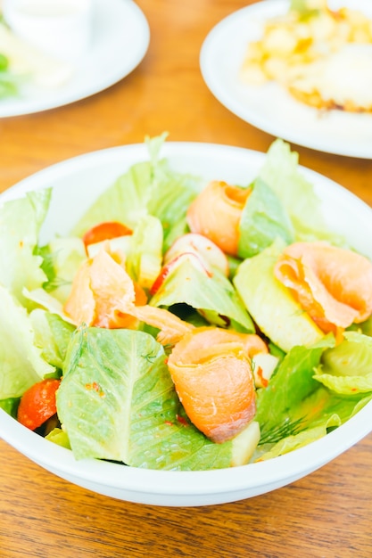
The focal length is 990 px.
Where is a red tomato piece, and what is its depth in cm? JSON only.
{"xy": [38, 404], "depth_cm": 54.4}
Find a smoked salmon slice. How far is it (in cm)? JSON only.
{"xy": [117, 299], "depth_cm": 57.6}
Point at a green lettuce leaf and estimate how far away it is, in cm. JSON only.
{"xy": [128, 405], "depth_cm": 51.7}
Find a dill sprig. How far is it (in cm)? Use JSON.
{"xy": [282, 430], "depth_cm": 56.0}
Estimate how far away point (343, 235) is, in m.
0.667
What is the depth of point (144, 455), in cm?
50.7
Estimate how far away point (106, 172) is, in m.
0.692
